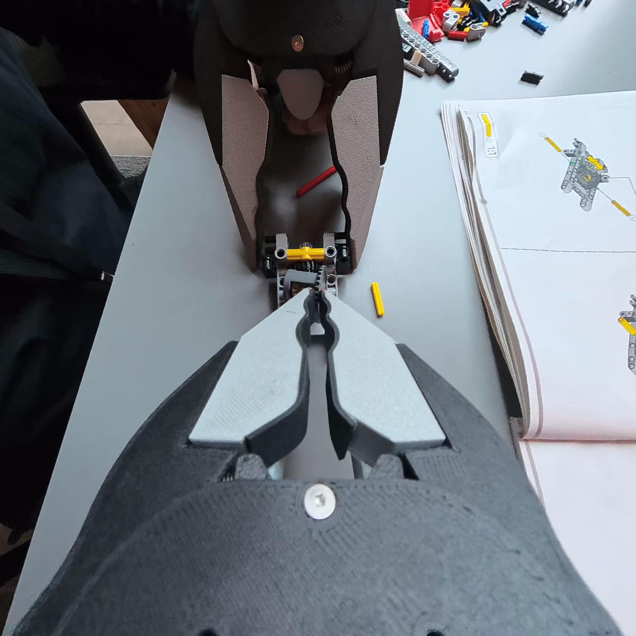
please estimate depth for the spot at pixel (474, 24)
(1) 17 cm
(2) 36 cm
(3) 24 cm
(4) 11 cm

(3)

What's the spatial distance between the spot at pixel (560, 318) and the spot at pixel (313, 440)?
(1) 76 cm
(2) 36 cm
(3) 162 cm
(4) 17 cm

(4)

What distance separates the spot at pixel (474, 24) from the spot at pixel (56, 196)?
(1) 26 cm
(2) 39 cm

(2)

